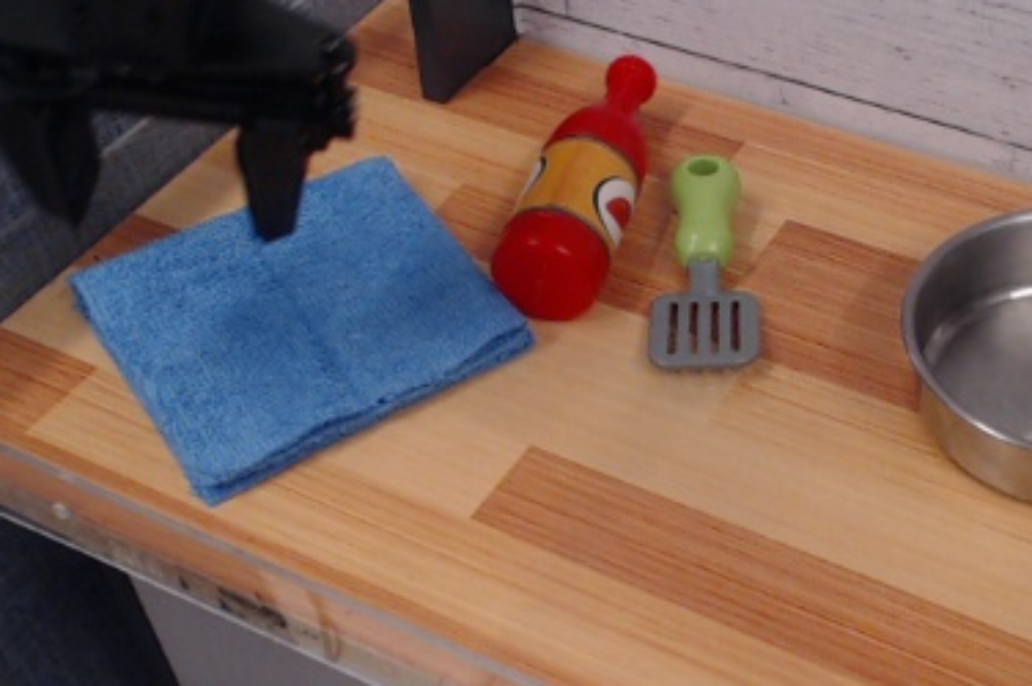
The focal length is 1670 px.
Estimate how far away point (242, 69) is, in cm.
40.4
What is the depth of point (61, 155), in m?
0.435
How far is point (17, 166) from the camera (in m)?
0.429
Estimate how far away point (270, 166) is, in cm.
42.5
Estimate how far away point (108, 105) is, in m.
0.422
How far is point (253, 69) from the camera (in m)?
0.404
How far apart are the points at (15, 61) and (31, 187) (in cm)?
4.0
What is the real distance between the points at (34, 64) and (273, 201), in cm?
6.6
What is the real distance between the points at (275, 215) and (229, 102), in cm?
3.5
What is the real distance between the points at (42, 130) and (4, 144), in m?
0.012
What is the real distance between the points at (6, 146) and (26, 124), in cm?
1.2
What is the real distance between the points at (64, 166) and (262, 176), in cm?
5.6
